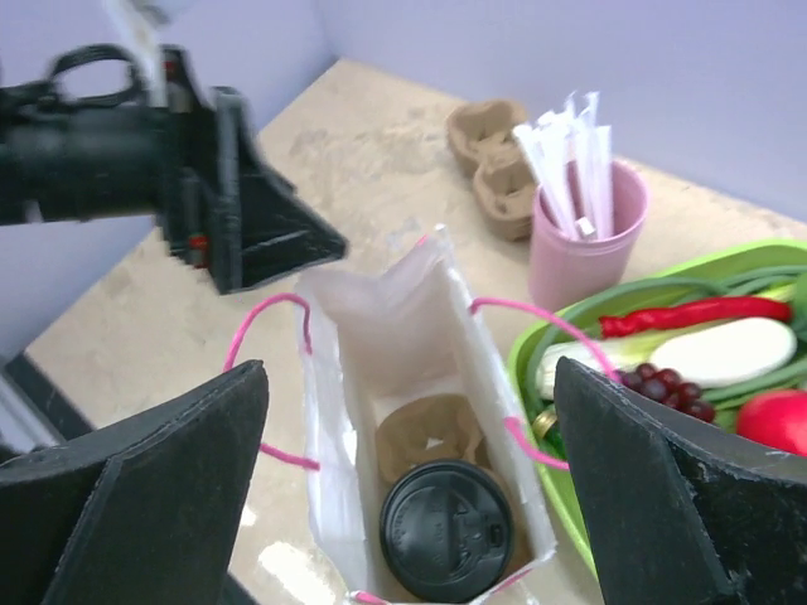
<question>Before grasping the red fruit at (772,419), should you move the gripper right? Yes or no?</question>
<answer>Yes</answer>
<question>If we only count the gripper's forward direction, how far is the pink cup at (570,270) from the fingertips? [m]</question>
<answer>Around 0.262 meters</answer>
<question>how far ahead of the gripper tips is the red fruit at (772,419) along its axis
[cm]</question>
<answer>Around 10.5 centimeters</answer>
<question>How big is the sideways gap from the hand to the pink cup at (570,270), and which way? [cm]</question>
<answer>Right: 15.6 centimeters</answer>
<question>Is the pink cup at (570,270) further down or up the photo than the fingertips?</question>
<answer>Up</answer>
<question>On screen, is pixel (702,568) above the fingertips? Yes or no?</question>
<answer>No</answer>
